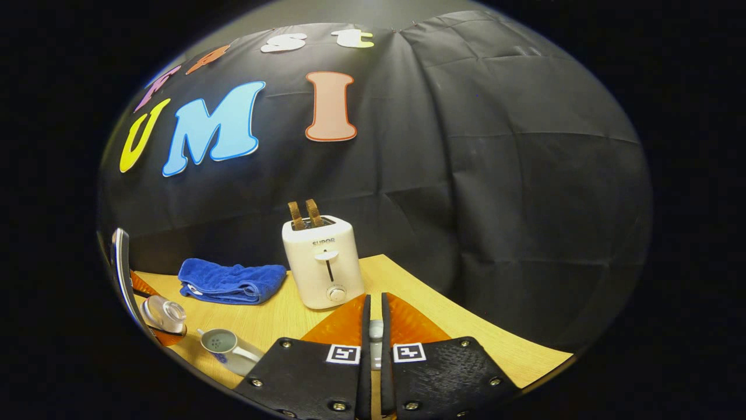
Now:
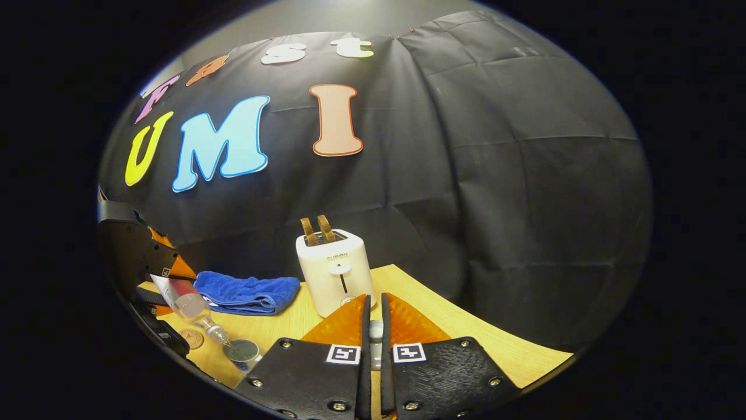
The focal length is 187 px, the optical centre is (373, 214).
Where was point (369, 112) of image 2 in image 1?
[365, 99]
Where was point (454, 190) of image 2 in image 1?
[448, 180]
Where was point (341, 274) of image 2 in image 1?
[327, 260]
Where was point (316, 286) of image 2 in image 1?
[301, 273]
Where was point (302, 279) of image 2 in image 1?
[287, 266]
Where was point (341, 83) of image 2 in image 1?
[338, 71]
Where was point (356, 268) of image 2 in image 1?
[343, 254]
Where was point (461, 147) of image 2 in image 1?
[457, 138]
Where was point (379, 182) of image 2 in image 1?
[371, 170]
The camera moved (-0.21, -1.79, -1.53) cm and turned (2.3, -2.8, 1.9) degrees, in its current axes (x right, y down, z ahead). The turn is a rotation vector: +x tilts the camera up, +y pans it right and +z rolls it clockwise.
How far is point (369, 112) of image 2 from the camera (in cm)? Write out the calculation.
In image 1: (365, 99)
Lens distortion: too large to triangulate
Depth ≈ 56.1 cm
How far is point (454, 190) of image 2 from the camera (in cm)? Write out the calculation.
In image 1: (448, 180)
Lens distortion: small
Corrected for the turn = (448, 180) rotated by (-2.3, 2.8, -1.9) degrees = (457, 184)
Disparity in y = 184 - 190 = -6 px, too small to triangulate
Depth ≈ 49.9 cm
